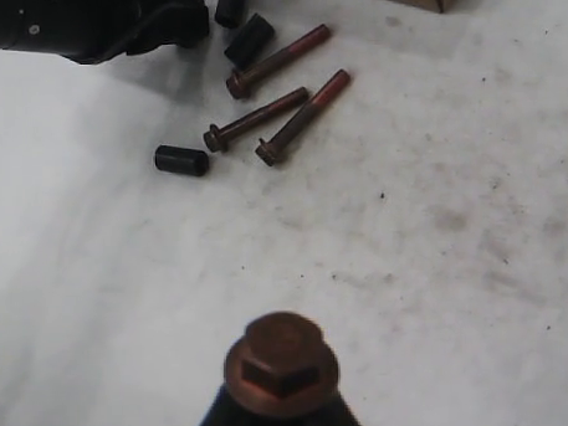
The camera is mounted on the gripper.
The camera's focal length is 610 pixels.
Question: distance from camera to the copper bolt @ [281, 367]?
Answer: 10.0 centimetres

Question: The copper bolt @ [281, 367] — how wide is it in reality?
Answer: 1.9 centimetres

